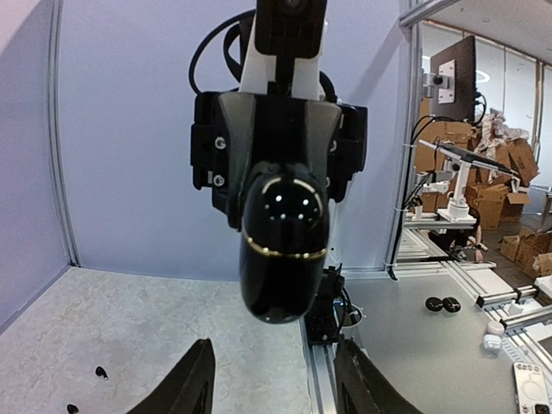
Does the camera see pixel (242, 123) from a shorter distance than pixel (104, 59)?
A. No
B. Yes
B
Does the camera see pixel (511, 117) from a shorter distance than pixel (71, 284)?
A. Yes
B. No
B
Does the camera see pixel (292, 393) from a shorter distance than pixel (253, 347)?
A. Yes
B. No
A
